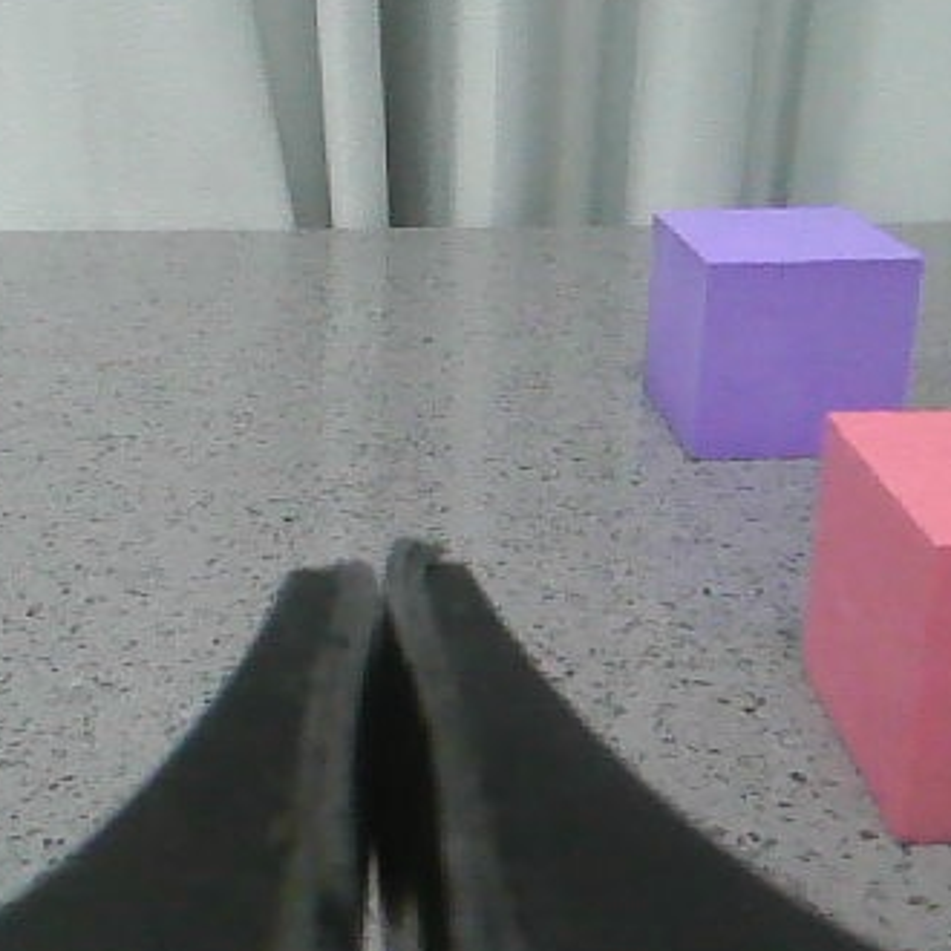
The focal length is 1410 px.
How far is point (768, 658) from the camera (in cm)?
30.9
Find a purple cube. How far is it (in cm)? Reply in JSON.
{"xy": [779, 306], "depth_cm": 39.4}
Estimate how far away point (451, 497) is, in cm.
38.5
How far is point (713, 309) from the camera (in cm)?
39.3
